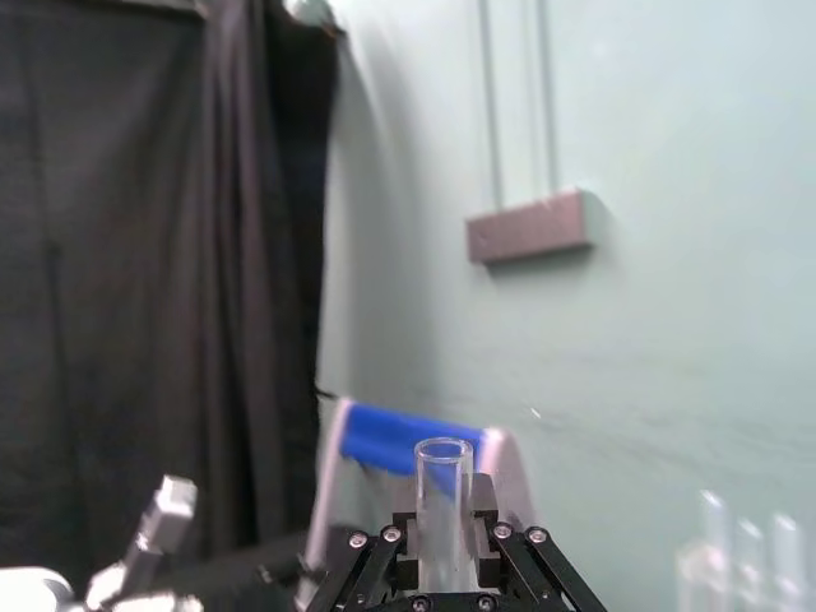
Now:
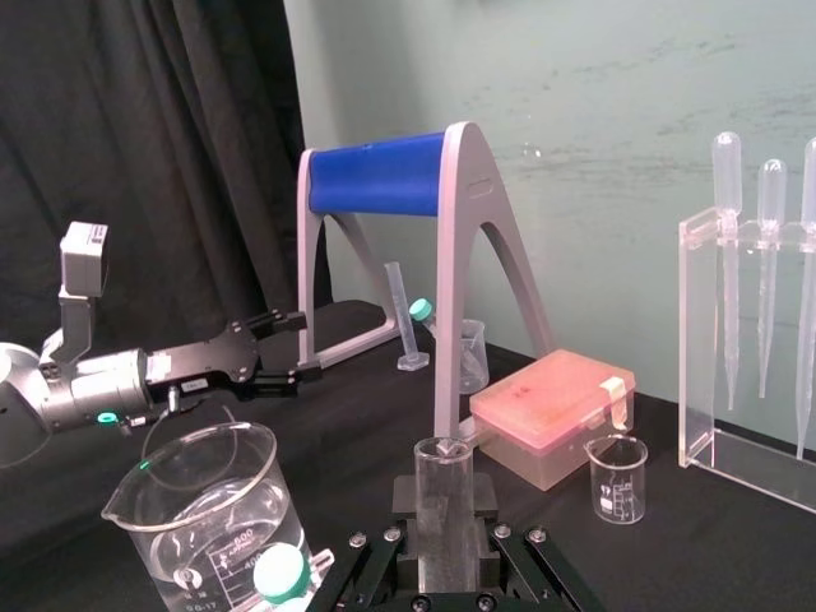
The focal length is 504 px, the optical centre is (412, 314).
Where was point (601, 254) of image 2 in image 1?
[591, 517]
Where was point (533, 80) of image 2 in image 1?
[537, 355]
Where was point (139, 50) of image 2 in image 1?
[200, 268]
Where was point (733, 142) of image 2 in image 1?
[720, 504]
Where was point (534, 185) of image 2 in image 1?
[532, 441]
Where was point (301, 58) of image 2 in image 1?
[330, 283]
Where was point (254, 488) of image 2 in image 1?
out of view
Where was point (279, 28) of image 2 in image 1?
[320, 264]
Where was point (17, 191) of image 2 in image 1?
[47, 368]
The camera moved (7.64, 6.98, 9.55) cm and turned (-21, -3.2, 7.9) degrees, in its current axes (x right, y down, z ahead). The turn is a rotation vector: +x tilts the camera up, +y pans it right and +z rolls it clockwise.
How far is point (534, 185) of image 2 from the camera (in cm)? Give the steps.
Match in image 1: (532, 441)
Lens distortion: small
With the camera's turn undone = (532, 441) rotated by (21, 3.2, -7.9) degrees = (564, 235)
Shift in y = 235 - 185 = 50 px
Pixels from centre = 235 - 314 = -79 px
Depth = (focal length * move down - pixels from centre * move ahead) / shift = (504 * 6.98 - (-79) * 9.55) / 50 = (3517.92 - (-754.45)) / 50 = 4272.37 / 50 = 85.4 cm
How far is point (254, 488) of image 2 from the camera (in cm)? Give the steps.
Match in image 1: out of view, so can't triangulate
Estimated depth: about 27.4 cm
